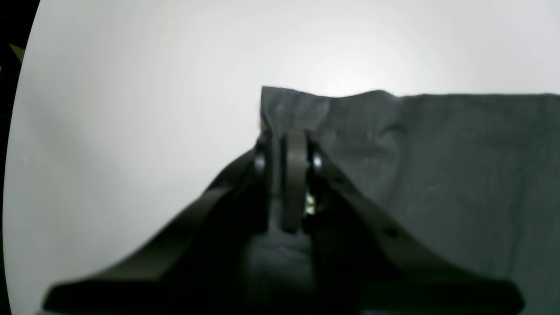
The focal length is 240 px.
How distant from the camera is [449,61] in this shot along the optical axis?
128mm

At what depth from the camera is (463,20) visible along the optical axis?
128 millimetres

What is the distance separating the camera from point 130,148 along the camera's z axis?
13.6 cm

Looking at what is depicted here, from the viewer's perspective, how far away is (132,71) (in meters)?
0.138

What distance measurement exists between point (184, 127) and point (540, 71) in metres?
0.195

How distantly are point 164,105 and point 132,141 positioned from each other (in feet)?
0.093

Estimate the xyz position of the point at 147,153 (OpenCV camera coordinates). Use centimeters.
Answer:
(-7.7, -0.4, 13.4)

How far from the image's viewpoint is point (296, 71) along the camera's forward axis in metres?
0.131

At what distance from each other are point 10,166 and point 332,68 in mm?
198

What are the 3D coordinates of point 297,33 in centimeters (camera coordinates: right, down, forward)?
(0.7, -7.1, 13.3)

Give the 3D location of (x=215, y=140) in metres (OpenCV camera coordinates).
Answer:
(-0.037, -0.011, 0.129)

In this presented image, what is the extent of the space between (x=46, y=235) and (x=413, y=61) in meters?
0.232

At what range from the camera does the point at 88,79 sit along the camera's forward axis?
0.143 m

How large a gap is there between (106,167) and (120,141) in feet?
0.056

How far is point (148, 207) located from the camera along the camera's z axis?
0.132 metres

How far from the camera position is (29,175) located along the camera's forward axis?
0.454ft

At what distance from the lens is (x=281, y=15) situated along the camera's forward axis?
0.134m
